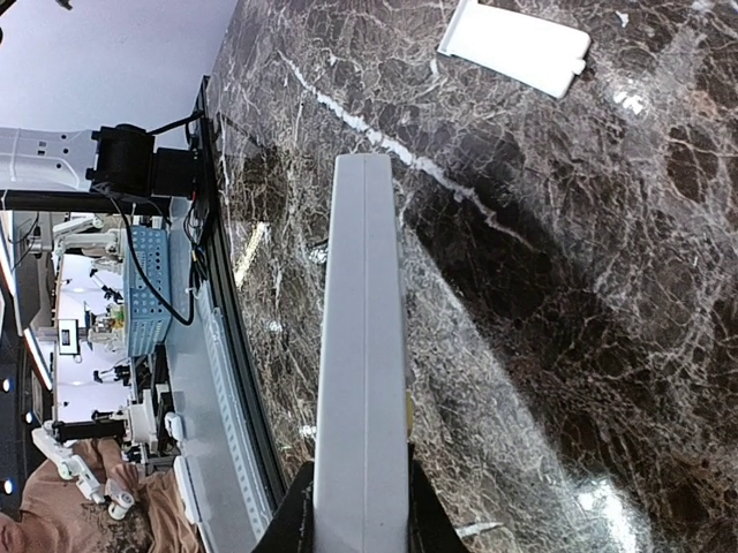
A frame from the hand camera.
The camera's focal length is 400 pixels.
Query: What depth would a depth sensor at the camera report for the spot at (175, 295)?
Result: 64.2 cm
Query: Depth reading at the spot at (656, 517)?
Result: 7.2 cm
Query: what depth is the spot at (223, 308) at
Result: 38.7 cm
